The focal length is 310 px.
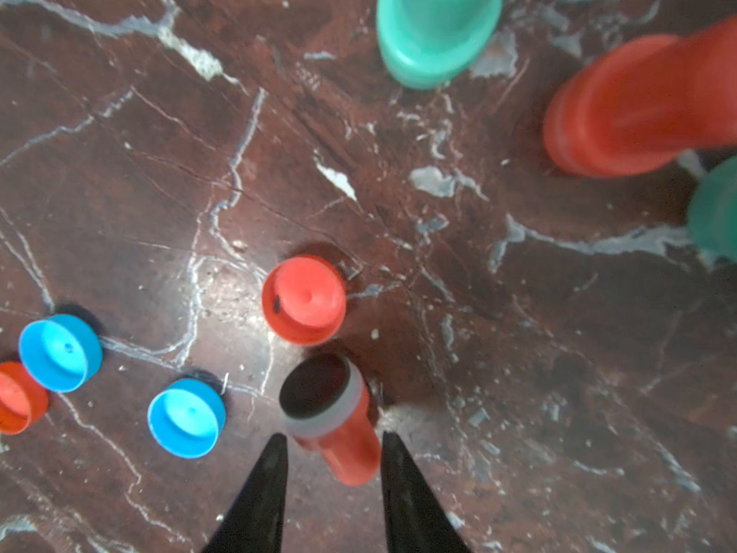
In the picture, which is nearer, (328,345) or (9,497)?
(328,345)

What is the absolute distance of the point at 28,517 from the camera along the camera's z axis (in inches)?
5.10

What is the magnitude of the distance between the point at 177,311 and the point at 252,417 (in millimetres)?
46

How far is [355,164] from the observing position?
0.298 feet

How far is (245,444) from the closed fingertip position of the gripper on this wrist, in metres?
0.044

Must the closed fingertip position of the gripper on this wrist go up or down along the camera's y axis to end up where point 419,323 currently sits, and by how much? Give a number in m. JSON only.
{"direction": "up", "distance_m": 0.035}

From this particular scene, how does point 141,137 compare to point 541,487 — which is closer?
point 141,137

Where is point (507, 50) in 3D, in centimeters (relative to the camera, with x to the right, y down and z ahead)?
(3.5, -5.4, 8.4)

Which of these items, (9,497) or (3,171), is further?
(9,497)

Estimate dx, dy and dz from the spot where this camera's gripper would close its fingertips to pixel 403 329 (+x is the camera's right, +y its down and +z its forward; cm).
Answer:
(2.2, -3.3, 0.8)

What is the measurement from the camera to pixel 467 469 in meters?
0.117

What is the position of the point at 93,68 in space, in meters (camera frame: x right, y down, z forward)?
(-0.084, -0.059, 0.084)

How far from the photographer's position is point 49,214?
9.5cm

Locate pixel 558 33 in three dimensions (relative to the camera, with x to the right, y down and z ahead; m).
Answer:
(0.047, -0.057, 0.083)

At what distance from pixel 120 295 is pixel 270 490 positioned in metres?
0.084

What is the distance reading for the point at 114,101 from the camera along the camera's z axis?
86 mm

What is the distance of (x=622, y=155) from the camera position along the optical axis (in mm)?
73

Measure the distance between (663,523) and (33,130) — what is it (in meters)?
0.245

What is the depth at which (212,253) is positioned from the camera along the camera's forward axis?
9.8cm

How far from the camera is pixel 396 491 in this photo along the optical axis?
76 millimetres

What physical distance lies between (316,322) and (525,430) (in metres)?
0.078

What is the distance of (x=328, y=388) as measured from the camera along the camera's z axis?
0.088 m

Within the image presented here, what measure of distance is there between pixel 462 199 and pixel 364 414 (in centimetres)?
6.5

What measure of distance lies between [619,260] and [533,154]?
3.8cm

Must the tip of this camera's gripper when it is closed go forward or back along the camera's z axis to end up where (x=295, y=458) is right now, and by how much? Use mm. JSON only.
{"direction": "forward", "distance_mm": 22}
